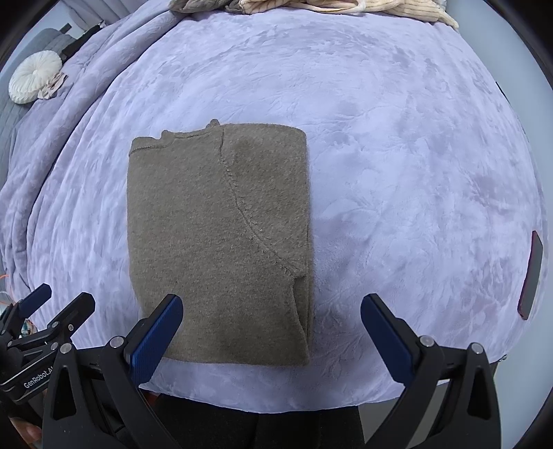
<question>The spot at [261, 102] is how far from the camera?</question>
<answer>The depth is 25.4 centimeters.</answer>
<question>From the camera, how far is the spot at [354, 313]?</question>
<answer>Looks like 19.7 centimeters.</answer>
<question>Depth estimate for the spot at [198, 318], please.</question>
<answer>I'd say 19.4 centimeters.</answer>
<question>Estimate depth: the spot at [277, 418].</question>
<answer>20.6 centimeters, roughly.</answer>
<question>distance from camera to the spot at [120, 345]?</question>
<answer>Looks like 6.0 centimeters.</answer>
